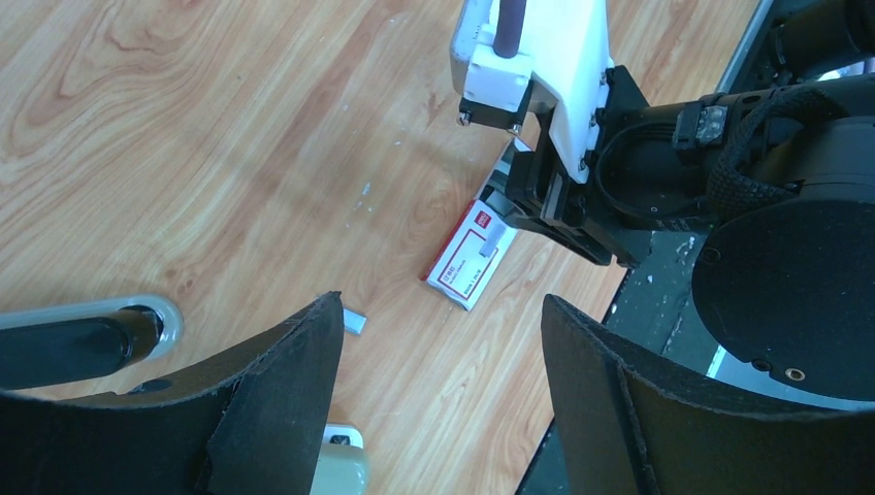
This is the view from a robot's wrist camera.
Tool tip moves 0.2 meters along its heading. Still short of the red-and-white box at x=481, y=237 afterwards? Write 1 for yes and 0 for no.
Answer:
0
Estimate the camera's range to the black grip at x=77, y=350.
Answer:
0.191 meters from the camera.
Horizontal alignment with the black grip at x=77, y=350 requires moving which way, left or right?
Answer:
Should be left.
